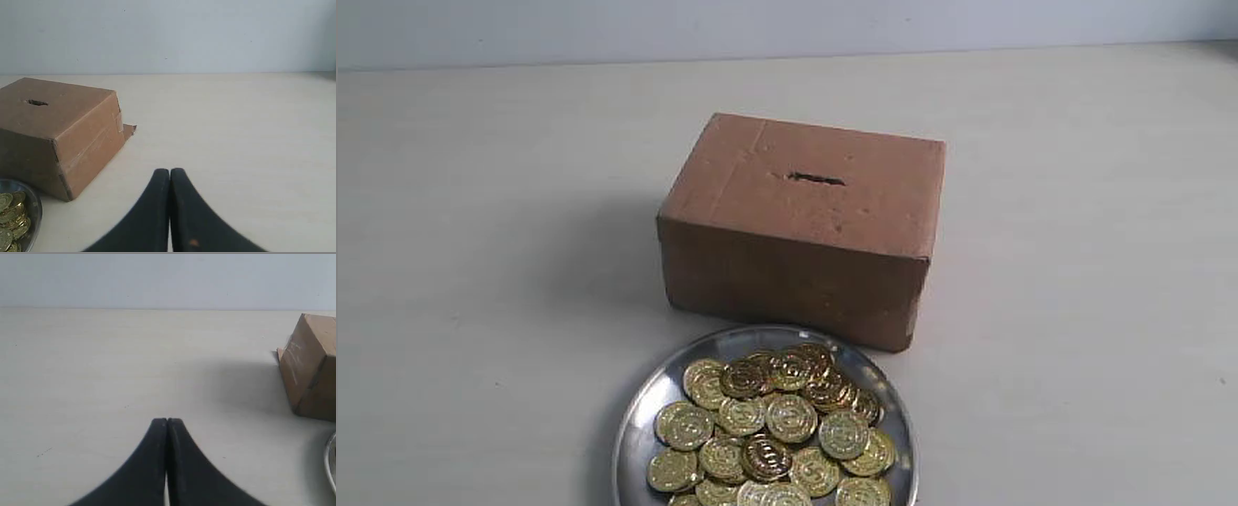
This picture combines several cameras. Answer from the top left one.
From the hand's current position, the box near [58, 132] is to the left.
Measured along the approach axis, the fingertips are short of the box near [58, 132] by 17.9cm.
